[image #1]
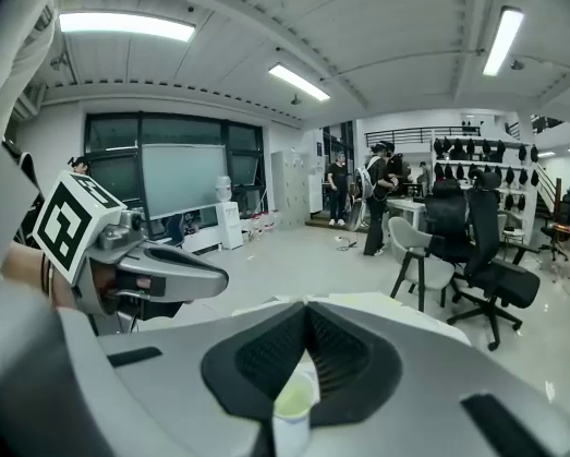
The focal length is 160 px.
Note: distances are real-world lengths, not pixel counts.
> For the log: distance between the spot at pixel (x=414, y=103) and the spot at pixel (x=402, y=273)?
approx. 3.53 metres
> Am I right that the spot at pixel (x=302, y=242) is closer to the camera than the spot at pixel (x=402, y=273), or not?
nope
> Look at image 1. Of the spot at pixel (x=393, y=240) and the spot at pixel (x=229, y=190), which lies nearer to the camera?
the spot at pixel (x=393, y=240)
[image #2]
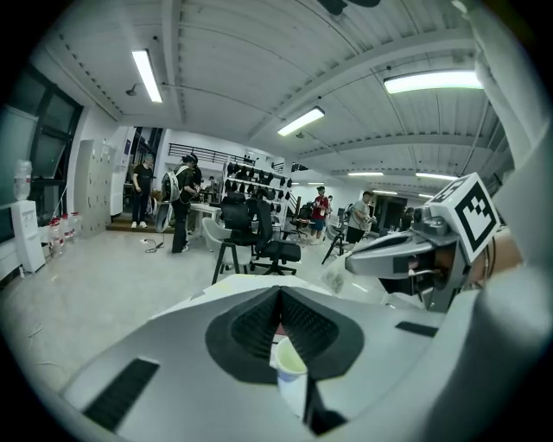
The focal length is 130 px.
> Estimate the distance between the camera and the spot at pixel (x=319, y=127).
approx. 2.46 metres
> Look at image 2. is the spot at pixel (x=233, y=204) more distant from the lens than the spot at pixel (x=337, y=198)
nope
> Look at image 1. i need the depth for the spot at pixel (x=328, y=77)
approx. 1.84 metres
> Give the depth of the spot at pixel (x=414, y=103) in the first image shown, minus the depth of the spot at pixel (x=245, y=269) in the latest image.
0.52 metres
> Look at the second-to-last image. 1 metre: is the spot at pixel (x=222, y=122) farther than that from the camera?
yep
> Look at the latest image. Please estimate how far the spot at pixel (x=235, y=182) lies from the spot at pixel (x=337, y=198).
approx. 3.72 metres
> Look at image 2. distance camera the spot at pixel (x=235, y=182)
approx. 3.08 metres
